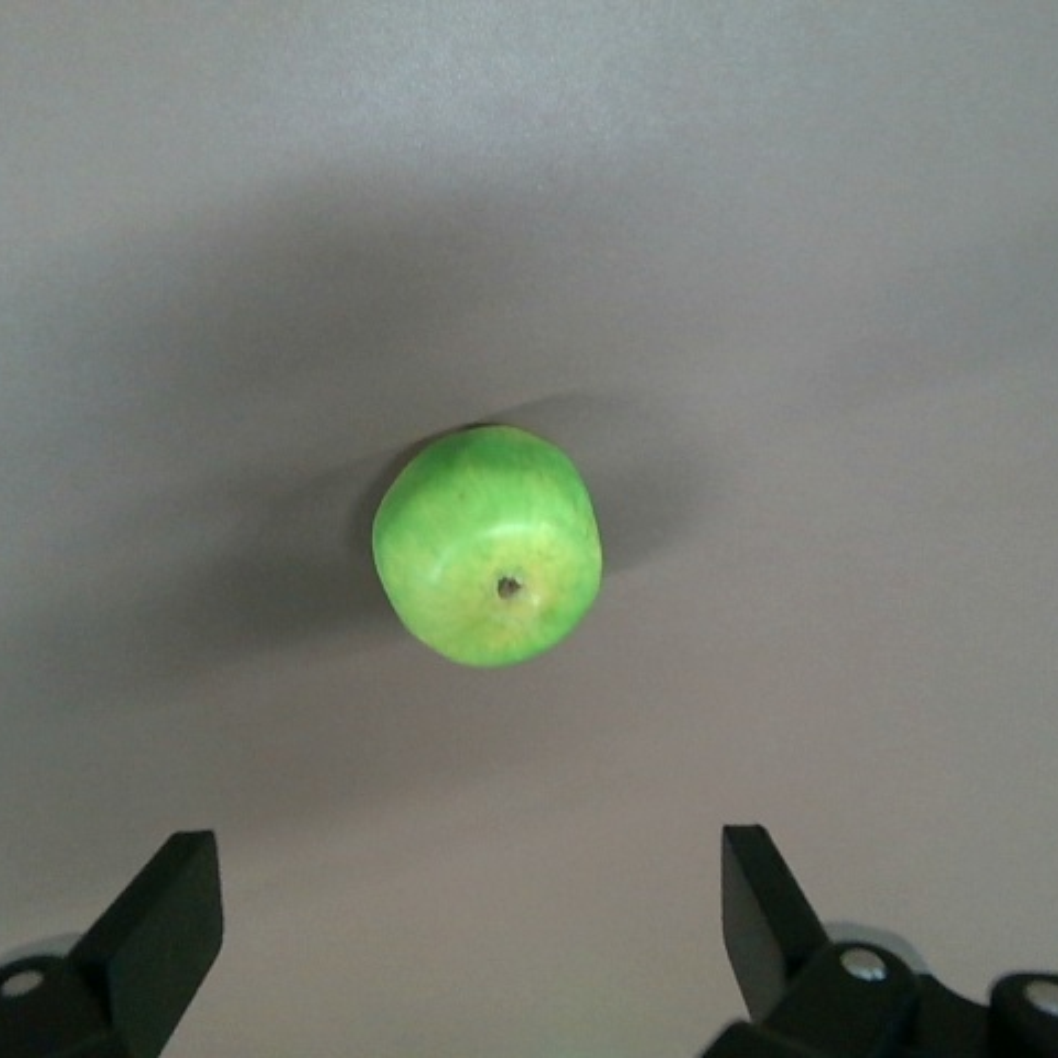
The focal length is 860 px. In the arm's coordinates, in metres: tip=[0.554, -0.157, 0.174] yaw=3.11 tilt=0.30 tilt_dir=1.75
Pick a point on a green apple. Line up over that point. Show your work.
Green apple: pixel (490, 547)
Where the gripper would land: (465, 574)
Error right in the image ≈ 0.008 m
Error up in the image ≈ 0.009 m
Image right, in the arm's axes = (cos(yaw), sin(yaw)) = (cos(3.11), sin(3.11)) = (-1.000, 0.032)
Image up, in the arm's axes = (-sin(yaw), cos(yaw)) = (-0.032, -1.000)
Move = error right * image right + error up * image up = 0.008 * (-1.000, 0.032) + 0.009 * (-0.032, -1.000) = (-0.008, -0.009) m
Goal = tip + move = (0.554, -0.157) + (-0.008, -0.009) = (0.546, -0.166) m
Distance to move = sqrt((-0.008)^2 + (-0.009)^2) = 0.012 m
Lined up before moving (within 0.02 m)? 0.012 < 0.02, so yes
